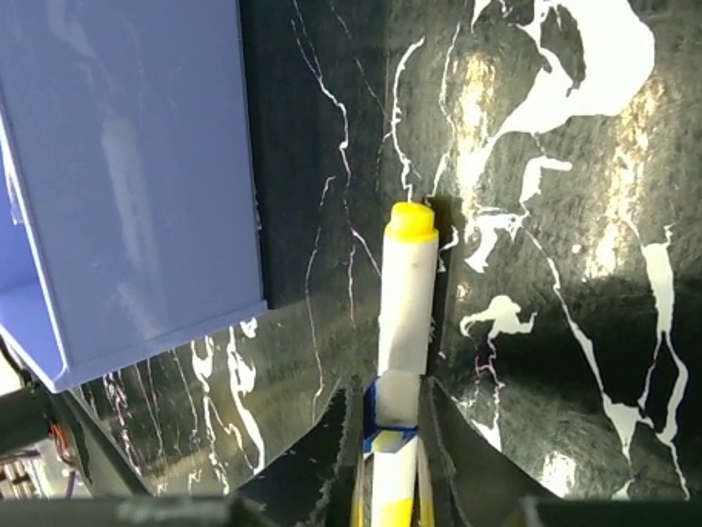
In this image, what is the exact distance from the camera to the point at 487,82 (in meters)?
0.125

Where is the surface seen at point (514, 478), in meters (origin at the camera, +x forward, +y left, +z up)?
(0.080, -0.023, -0.030)

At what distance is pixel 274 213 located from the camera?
206mm

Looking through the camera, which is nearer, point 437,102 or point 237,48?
point 437,102

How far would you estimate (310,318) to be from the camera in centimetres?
20.5

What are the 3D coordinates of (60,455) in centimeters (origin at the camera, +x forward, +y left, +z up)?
(70.5, 33.4, -22.1)

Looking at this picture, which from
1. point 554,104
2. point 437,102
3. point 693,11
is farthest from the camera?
point 437,102

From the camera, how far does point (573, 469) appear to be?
131 millimetres

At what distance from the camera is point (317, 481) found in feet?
0.269

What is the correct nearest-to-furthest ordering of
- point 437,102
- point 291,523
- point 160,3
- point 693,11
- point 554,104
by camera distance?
point 291,523
point 693,11
point 554,104
point 437,102
point 160,3

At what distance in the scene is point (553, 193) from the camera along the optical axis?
0.387 ft

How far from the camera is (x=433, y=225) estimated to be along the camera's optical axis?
142 mm

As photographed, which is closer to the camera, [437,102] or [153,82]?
[437,102]

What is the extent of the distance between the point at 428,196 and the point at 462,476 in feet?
0.262

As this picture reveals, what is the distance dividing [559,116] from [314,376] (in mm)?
132

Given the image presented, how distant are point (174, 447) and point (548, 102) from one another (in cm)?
33.5

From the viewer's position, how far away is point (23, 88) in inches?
6.05

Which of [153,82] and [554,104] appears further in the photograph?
[153,82]

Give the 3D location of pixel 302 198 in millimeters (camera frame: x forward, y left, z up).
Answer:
(190, 15, 20)

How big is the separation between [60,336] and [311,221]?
7.9 centimetres

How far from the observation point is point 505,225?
130 mm

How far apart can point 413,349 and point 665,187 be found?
0.237ft

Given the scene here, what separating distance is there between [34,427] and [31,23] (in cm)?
61.6
